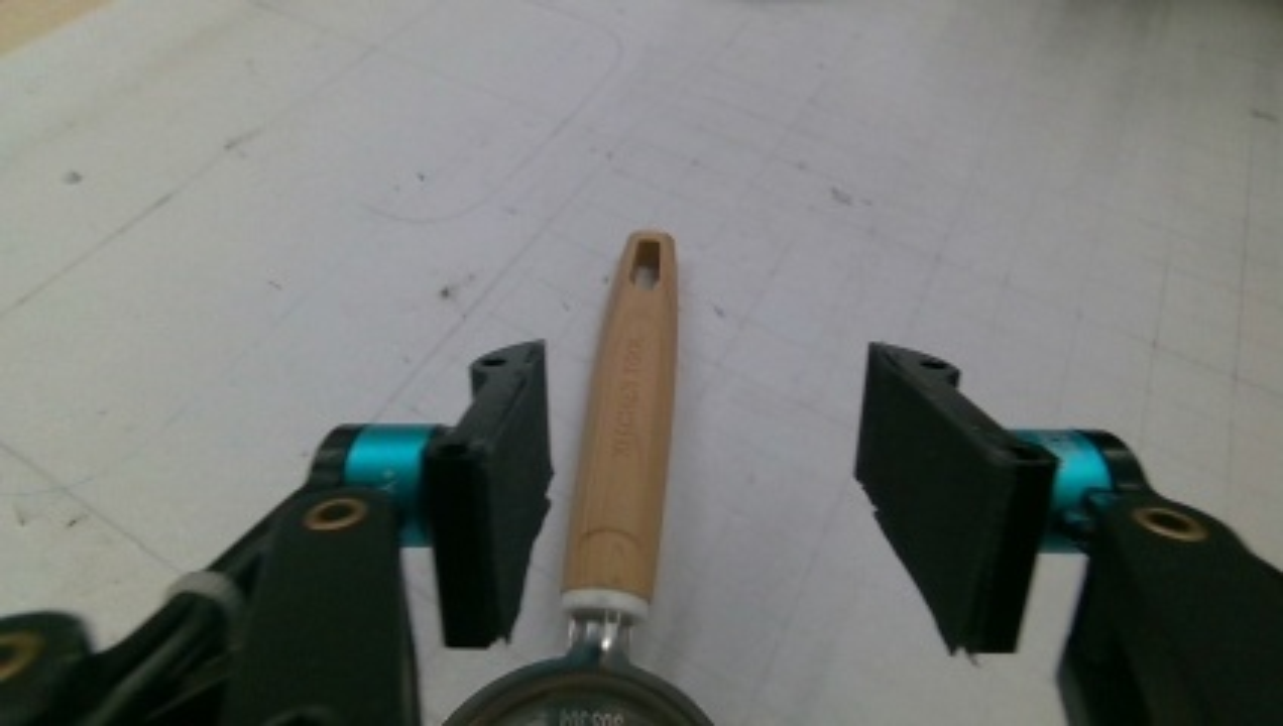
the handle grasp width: 2.2 cm
